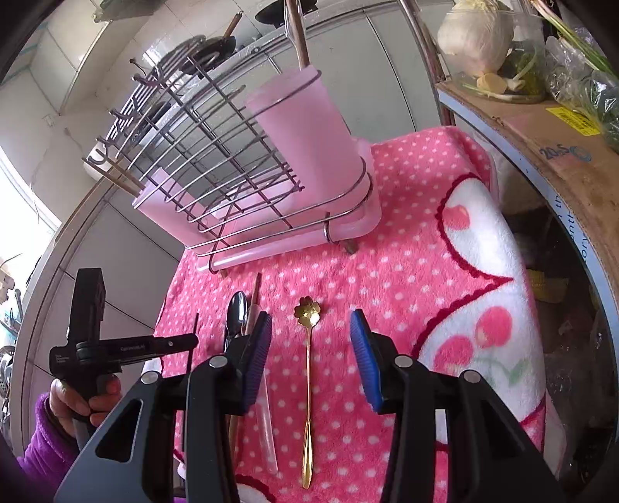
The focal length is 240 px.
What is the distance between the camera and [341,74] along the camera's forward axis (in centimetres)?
69.6

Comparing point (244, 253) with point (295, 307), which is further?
point (244, 253)

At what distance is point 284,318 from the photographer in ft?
0.77

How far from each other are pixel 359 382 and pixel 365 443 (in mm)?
51

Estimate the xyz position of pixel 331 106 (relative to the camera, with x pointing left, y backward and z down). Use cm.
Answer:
(-1.5, -14.9, -10.8)

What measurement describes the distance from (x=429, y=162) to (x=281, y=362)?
27.1 centimetres

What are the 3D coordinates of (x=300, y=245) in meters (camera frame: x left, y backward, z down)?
(0.010, -0.238, -0.010)

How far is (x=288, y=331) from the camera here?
0.22 m

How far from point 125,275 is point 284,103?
97.1cm

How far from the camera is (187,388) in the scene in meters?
0.07

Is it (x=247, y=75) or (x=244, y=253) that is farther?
(x=247, y=75)

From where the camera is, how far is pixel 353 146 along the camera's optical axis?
0.593ft

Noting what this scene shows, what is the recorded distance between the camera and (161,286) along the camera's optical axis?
2.980 feet

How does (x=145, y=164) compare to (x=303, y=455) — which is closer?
(x=303, y=455)

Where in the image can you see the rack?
(217,163)

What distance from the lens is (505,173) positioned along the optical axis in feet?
1.13

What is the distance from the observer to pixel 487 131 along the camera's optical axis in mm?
235

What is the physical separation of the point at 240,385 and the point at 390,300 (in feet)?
0.48
